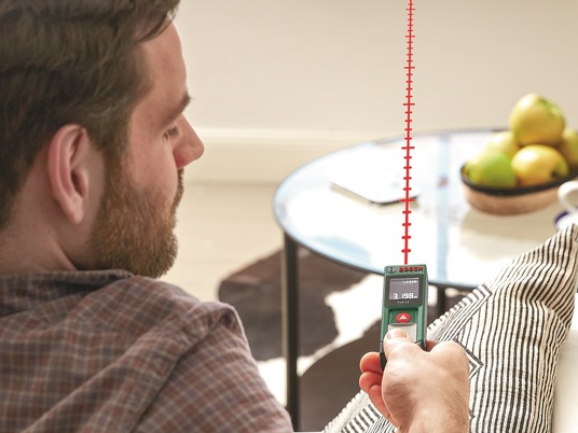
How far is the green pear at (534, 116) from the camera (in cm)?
244.7
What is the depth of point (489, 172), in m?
2.377
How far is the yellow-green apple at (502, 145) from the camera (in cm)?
246.3
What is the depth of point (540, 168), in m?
2.404
